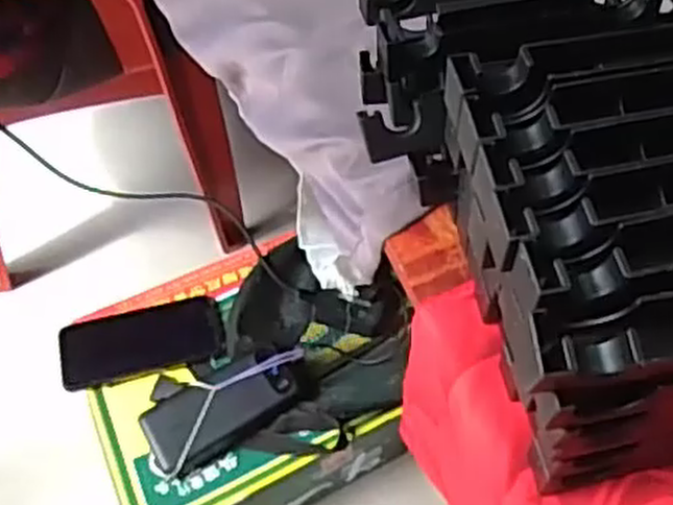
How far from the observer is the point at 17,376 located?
110.1 centimetres

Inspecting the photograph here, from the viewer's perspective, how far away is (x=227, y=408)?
2.995ft

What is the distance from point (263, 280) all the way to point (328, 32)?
43.5cm

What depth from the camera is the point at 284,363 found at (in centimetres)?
92.6

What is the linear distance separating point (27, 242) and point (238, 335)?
1.286 feet

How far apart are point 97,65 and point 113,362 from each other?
33.2cm

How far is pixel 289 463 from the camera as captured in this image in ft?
2.974

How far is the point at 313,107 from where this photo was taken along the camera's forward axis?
594mm

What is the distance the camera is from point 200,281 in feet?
3.355

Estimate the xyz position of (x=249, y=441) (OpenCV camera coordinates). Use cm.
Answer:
(-8.6, 19.5, 91.2)

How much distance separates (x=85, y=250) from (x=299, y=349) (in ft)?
1.424

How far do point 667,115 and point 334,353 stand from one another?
2.131ft

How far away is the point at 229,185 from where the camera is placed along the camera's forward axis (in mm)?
1082

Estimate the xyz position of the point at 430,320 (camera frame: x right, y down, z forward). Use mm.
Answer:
(58, 40, 500)

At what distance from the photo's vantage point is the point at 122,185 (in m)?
1.278

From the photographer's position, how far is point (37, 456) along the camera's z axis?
1.065 metres

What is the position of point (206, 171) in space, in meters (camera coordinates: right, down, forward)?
(-0.158, -0.104, 1.036)

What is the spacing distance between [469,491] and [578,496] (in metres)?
0.067
